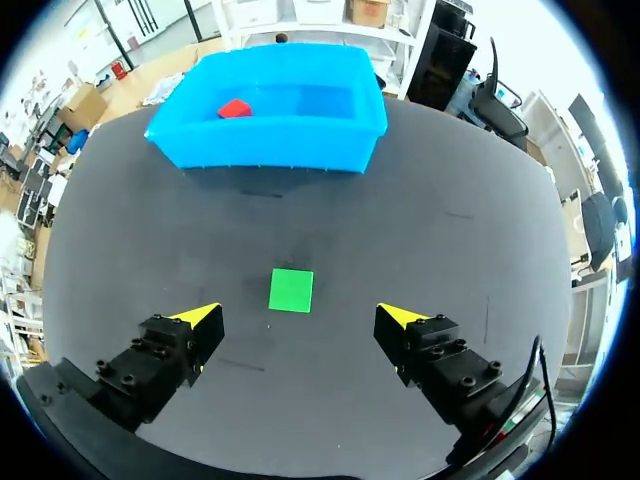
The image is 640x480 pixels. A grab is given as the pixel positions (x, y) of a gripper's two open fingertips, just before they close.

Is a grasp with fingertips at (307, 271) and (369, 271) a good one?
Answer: No

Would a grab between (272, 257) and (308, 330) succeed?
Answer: Yes

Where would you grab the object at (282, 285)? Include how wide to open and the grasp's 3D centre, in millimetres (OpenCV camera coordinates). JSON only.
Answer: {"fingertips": [[262, 288], [325, 293]], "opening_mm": 49, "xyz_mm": [-12, 44, 160]}

